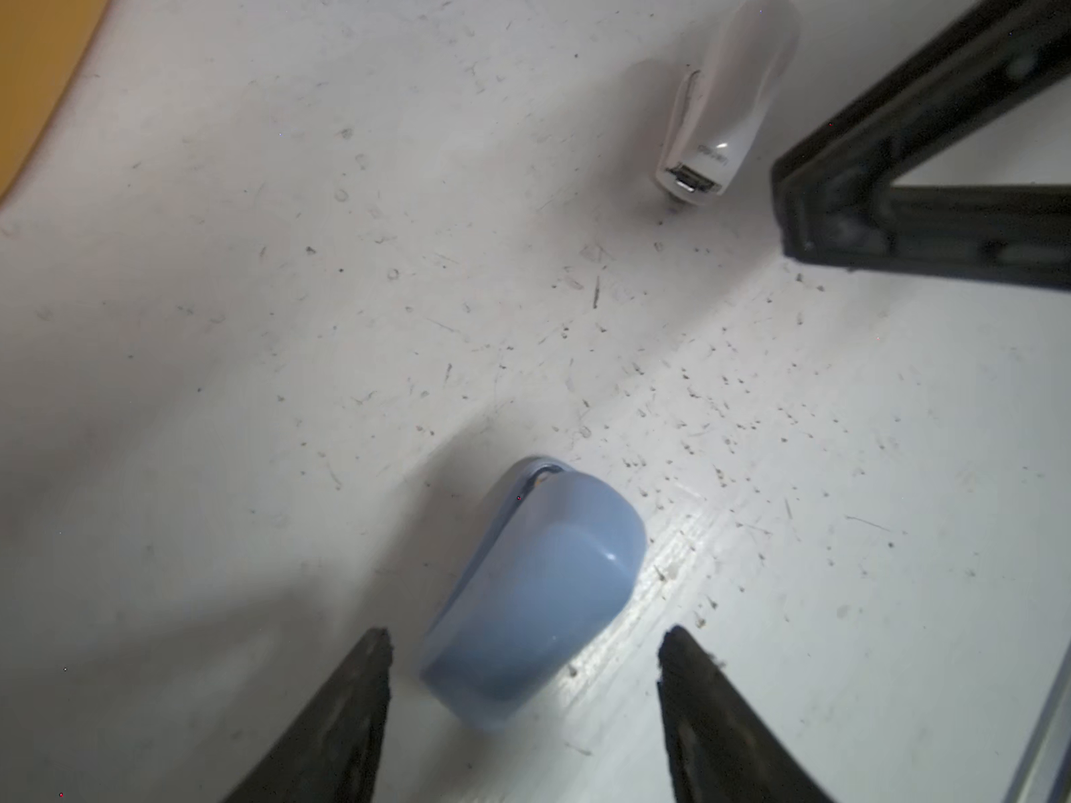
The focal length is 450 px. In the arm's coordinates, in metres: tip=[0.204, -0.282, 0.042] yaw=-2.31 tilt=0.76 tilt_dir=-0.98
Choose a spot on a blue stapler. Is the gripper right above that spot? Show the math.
Blue stapler: at (537, 591)
Where the gripper would land: (519, 653)
Offset right in the picture ≈ 0.001 m
Offset up in the picture ≈ 0.013 m
Picture right, in the arm's axes = (cos(yaw), sin(yaw)) = (cos(-2.31), sin(-2.31)) = (-0.674, -0.739)
Picture up, in the arm's axes = (-sin(yaw), cos(yaw)) = (0.739, -0.674)
Move = offset right × picture right + offset up × picture up = 0.001 × (-0.674, -0.739) + 0.013 × (0.739, -0.674) = (0.009, -0.010) m
New position = tip + move = (0.204, -0.282) + (0.009, -0.010) = (0.213, -0.292) m
Length of the move = √(0.009² + (-0.010)²) = 0.013 m
Lined up (within 0.02 m)? 0.013 < 0.02, so yes
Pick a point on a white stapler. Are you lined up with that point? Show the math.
White stapler: at (721, 98)
Where the gripper would land: (519, 653)
Offset right in the picture ≈ 0.068 m
Offset up in the picture ≈ 0.148 m
Picture right, in the arm's axes = (cos(yaw), sin(yaw)) = (cos(-2.31), sin(-2.31)) = (-0.674, -0.739)
Picture up, in the arm's axes = (-sin(yaw), cos(yaw)) = (0.739, -0.674)
Move = offset right × picture right + offset up × picture up = 0.068 × (-0.674, -0.739) + 0.148 × (0.739, -0.674) = (0.064, -0.150) m
New position = tip + move = (0.204, -0.282) + (0.064, -0.150) = (0.268, -0.432) m
Length of the move = √(0.064² + (-0.150)²) = 0.163 m
Lined up (within 0.02 m)? 0.163 ≥ 0.02, so no
